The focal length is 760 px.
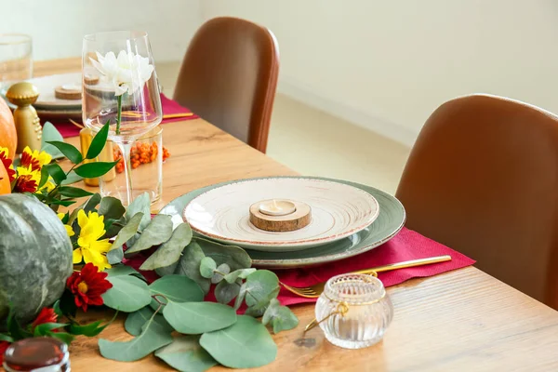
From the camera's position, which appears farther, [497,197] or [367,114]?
[367,114]

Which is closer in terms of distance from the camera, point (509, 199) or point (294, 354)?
point (294, 354)

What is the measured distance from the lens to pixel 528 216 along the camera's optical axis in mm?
1073

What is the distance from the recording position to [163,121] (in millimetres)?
1592

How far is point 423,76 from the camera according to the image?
3611 millimetres

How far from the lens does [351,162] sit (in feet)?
11.6

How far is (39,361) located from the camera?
0.54 meters

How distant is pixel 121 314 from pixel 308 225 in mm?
258

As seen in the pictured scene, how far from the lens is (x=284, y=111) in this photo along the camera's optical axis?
14.5ft

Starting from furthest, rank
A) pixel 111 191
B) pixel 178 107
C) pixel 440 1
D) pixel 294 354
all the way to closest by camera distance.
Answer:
pixel 440 1, pixel 178 107, pixel 111 191, pixel 294 354

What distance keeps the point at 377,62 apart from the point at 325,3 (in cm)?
55

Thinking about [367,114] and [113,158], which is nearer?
[113,158]

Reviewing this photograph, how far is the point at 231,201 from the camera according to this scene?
1.01m

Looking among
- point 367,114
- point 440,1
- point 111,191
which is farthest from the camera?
point 367,114

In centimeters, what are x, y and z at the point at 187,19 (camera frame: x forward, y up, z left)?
(568, 125, 68)

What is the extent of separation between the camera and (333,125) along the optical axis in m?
4.11

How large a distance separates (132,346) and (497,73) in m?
2.77

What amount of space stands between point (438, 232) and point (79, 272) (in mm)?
633

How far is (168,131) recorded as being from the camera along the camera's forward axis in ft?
4.99

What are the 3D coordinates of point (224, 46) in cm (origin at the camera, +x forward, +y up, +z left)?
(190, 35, 14)

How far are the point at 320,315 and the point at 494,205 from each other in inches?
19.6

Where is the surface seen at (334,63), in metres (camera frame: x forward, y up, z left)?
(4.24, 0.68, -0.31)

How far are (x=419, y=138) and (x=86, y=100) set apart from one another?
563 millimetres
